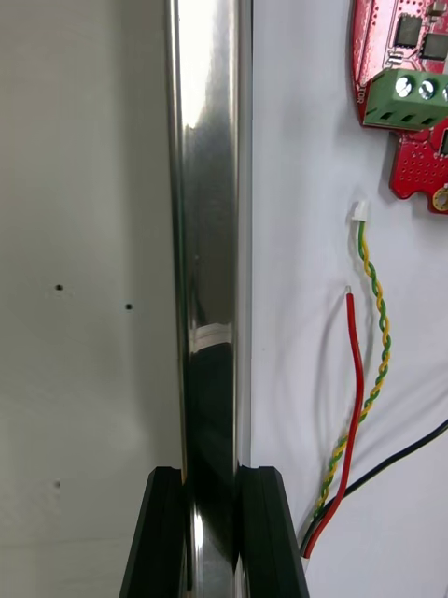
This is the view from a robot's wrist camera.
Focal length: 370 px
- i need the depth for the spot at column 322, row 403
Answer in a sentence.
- Its depth is about 14 cm.
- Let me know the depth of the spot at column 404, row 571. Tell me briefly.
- Estimated at 17 cm.
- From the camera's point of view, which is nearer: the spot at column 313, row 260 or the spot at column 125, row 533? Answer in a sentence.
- The spot at column 313, row 260 is closer to the camera.
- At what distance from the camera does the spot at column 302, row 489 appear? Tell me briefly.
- About 15 cm.
